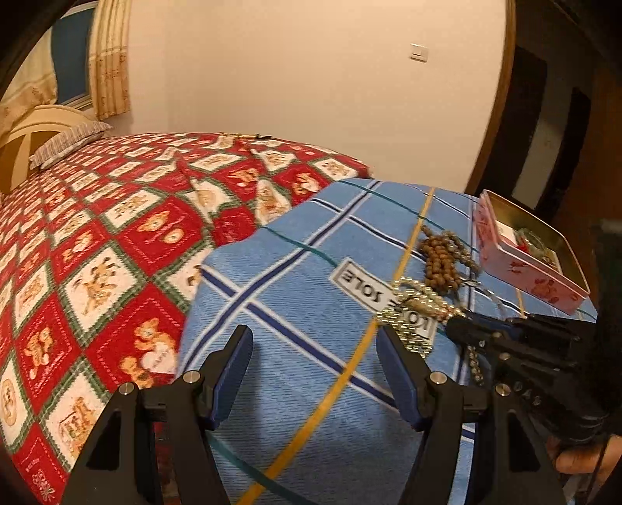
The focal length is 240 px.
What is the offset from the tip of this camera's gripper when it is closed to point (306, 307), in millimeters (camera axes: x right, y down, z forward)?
(-4, -10, 23)

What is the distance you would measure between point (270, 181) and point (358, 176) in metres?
0.18

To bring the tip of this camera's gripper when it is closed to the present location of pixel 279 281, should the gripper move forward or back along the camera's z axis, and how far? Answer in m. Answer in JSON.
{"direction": "forward", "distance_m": 0.032}

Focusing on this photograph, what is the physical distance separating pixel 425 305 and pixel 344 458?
13.1cm

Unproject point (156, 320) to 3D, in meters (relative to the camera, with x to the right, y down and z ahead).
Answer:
(-0.123, 0.041, 0.155)

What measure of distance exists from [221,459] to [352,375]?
0.09 metres

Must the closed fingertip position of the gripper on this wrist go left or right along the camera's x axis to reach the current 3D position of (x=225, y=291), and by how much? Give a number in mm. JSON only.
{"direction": "left", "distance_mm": 56}

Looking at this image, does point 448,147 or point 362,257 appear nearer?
point 362,257

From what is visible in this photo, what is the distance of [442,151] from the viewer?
103.6 centimetres

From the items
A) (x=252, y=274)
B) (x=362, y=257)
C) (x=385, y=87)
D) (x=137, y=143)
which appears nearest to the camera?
(x=252, y=274)

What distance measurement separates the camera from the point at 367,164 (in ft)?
4.15

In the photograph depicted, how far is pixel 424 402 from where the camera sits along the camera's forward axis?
66mm

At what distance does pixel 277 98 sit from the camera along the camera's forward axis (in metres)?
1.17

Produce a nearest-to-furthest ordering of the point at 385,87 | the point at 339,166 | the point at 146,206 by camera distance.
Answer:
the point at 146,206, the point at 339,166, the point at 385,87

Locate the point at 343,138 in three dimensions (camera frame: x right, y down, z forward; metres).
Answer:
(0.170, -0.741, 1.220)

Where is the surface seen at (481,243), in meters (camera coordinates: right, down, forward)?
(0.217, -0.032, 0.251)

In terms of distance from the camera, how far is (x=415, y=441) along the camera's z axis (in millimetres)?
101

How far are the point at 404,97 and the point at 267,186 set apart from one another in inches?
44.69

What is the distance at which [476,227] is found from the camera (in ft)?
0.93

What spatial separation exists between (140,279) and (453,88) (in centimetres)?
138.6

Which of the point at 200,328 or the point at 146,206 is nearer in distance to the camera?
the point at 200,328

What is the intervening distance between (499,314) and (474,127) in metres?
1.22

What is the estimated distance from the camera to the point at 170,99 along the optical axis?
1363 mm

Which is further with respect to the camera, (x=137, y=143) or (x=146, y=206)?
(x=137, y=143)

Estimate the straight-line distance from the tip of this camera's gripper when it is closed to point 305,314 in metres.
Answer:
0.02

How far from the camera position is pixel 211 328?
134mm

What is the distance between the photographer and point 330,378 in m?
0.12
